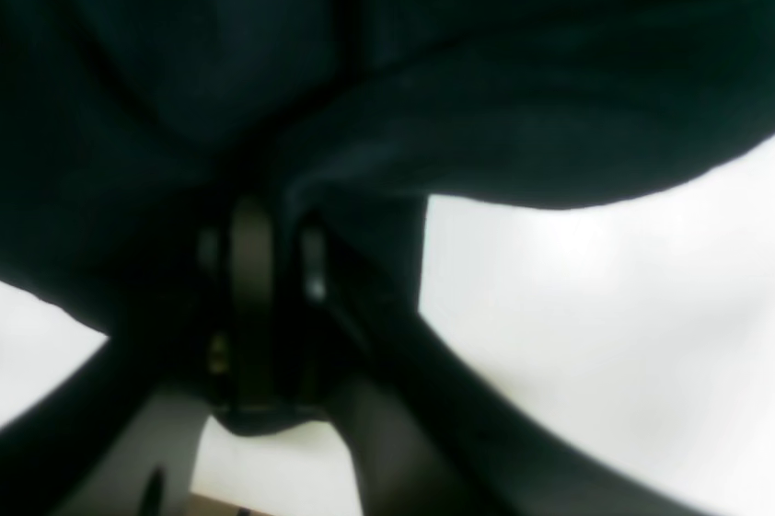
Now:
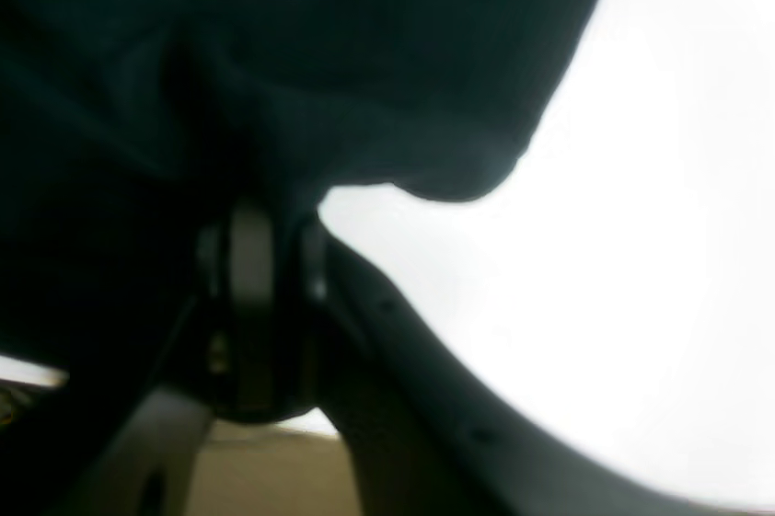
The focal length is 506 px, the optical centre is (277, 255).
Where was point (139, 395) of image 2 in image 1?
on the gripper
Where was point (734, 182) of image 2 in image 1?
out of view
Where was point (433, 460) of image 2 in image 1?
on the gripper
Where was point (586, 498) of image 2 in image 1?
on the gripper
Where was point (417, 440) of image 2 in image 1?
on the gripper
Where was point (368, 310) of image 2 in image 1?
on the gripper
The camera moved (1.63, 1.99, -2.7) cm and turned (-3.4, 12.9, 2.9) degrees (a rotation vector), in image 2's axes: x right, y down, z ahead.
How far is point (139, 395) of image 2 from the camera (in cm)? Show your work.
Same point in image 1: it moves with the camera, so can't triangulate
Estimated depth ~ 6.4 cm
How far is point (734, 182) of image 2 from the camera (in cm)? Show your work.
Same point in image 1: out of view, so can't triangulate
Estimated depth ~ 18.3 cm
